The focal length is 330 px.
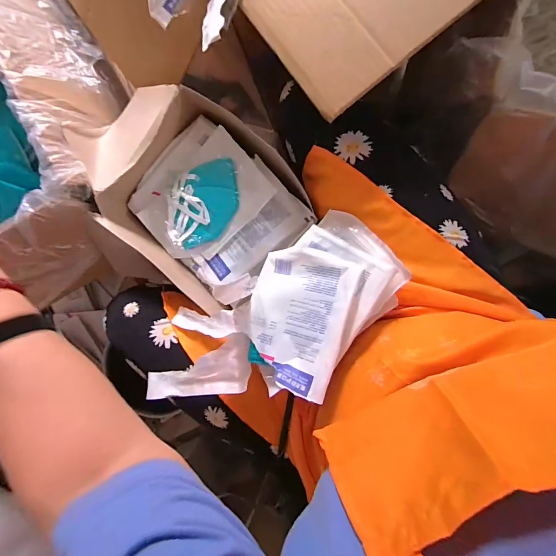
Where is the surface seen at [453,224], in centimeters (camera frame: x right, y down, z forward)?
(21.0, -6.4, 39.9)

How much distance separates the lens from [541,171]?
0.41 metres

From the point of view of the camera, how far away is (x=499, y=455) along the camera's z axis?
194mm

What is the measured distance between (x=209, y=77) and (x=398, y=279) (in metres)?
0.86

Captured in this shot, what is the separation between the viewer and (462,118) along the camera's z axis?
1.317ft

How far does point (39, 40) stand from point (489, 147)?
0.63 m

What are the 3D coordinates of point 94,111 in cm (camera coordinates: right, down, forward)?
(-27.2, -24.7, 49.4)

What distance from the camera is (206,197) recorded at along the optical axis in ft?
1.61

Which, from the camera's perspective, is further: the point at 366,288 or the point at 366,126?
the point at 366,126

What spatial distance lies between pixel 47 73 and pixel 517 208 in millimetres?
671

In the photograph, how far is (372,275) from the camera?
0.37 metres

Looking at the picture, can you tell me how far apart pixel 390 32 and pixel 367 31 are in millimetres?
24

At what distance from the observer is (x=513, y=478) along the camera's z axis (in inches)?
7.02

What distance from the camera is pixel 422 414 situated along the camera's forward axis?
0.26 meters

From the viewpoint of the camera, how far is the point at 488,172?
43.7cm

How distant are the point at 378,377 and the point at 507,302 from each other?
17.7 cm

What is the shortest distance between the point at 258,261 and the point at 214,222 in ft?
0.29

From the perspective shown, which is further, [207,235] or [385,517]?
[207,235]

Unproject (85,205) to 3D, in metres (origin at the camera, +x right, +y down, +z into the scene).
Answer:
(-0.270, -0.102, 0.467)

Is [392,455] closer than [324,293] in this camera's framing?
Yes

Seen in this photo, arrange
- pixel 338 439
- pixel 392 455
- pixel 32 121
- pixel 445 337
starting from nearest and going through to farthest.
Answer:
pixel 392 455
pixel 338 439
pixel 445 337
pixel 32 121

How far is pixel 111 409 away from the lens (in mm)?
273

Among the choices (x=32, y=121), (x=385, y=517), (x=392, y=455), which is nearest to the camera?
(x=385, y=517)
